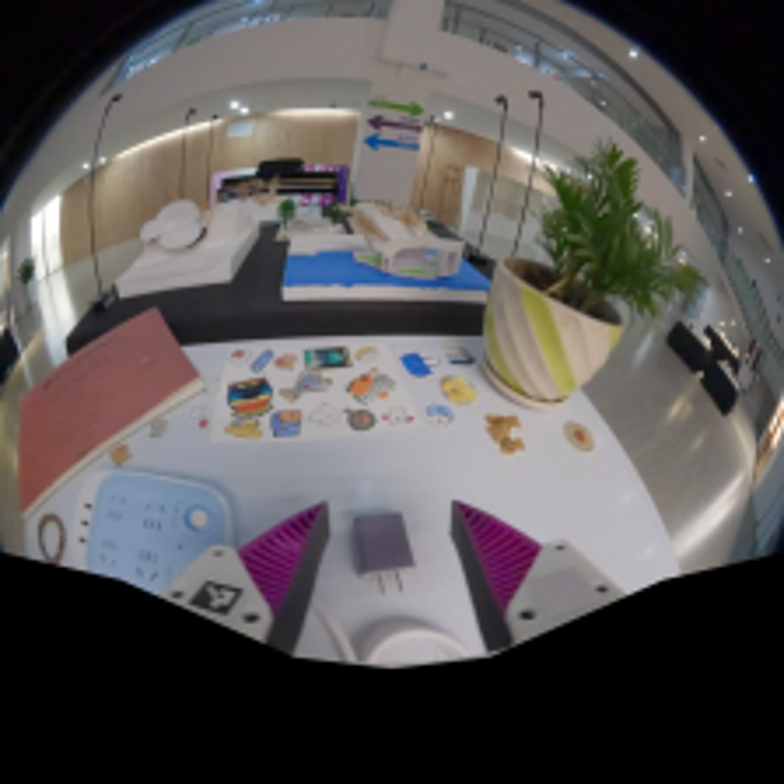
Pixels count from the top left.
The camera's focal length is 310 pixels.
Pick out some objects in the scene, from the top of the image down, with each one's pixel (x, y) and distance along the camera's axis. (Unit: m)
- potted green plant: [285, 208], 0.857 m
- white architectural model: [400, 243], 0.564 m
- potted green plant: [551, 327], 0.270 m
- sticker sheet: [313, 390], 0.336 m
- round cookie sticker: [358, 418], 0.316 m
- round cookie sticker: [582, 439], 0.341 m

